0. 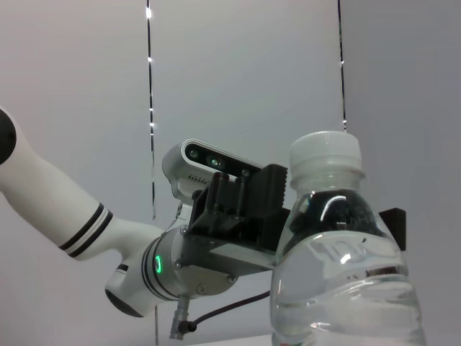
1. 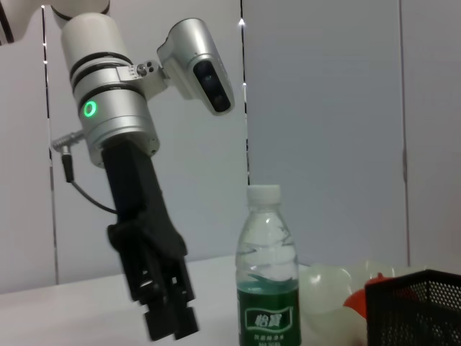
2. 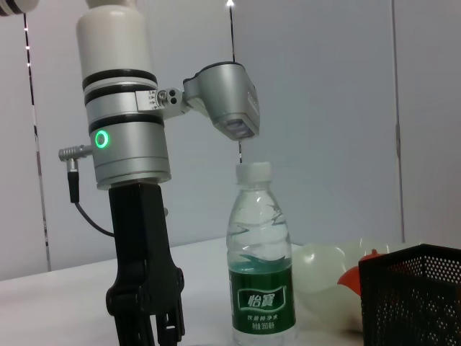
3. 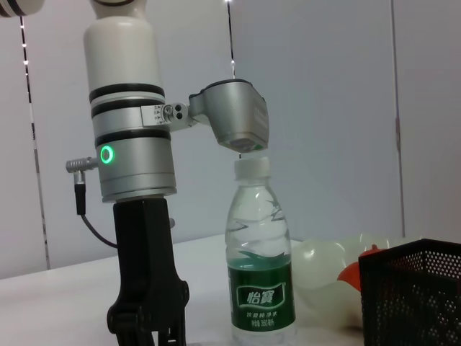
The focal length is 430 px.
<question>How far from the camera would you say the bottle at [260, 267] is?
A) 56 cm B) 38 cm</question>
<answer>B)</answer>
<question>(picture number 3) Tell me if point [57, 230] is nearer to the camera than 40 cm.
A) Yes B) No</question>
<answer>B)</answer>
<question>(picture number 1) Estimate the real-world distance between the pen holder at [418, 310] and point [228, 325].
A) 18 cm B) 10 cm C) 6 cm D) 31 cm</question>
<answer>D)</answer>
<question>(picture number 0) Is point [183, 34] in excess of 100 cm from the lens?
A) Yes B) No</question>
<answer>B)</answer>
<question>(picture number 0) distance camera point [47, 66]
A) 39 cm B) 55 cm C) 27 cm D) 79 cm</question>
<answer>D)</answer>
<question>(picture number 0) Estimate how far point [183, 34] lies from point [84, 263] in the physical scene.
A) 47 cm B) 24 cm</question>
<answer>A)</answer>
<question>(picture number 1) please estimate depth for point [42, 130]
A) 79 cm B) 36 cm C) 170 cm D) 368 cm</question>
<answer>A)</answer>
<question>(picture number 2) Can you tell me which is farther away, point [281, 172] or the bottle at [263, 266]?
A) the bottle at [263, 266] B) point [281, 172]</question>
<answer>B)</answer>
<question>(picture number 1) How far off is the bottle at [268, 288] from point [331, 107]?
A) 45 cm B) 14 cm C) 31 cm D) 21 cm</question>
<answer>A)</answer>
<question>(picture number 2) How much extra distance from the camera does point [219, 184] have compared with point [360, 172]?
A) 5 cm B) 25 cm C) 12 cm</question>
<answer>B)</answer>
